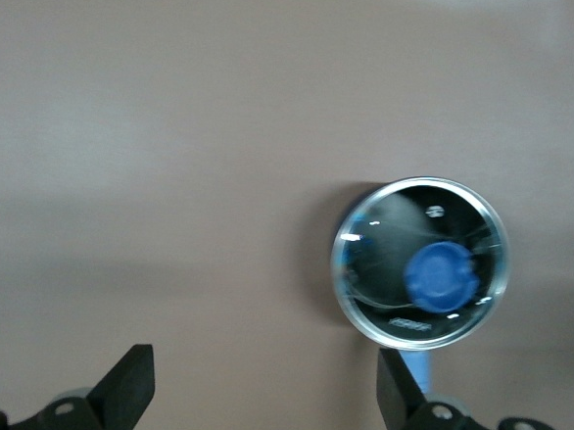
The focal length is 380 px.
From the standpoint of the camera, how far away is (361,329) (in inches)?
14.53

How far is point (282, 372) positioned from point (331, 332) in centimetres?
7.8

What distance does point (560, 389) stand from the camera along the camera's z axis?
467 mm

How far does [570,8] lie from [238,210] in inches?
17.54

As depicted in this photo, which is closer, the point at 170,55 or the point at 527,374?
the point at 170,55

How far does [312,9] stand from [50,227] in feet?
1.291

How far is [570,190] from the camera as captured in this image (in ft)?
1.478

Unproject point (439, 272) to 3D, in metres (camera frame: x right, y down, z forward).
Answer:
(0.128, 0.049, 0.315)

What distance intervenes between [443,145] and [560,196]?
158 millimetres

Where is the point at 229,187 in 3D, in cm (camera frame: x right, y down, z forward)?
(-6.6, -3.2, 44.4)

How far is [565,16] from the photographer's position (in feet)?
1.433

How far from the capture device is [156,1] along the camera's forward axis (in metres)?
0.429

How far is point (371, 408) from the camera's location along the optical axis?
18.29 inches

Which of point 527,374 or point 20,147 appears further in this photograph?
point 527,374

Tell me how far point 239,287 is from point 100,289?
16.6 cm

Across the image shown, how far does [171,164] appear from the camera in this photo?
44.1cm

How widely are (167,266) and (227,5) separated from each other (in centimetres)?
30.7

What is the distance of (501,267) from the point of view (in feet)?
1.205

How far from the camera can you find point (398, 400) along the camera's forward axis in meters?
0.119

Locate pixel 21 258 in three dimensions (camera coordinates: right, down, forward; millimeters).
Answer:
(-313, 51, 445)
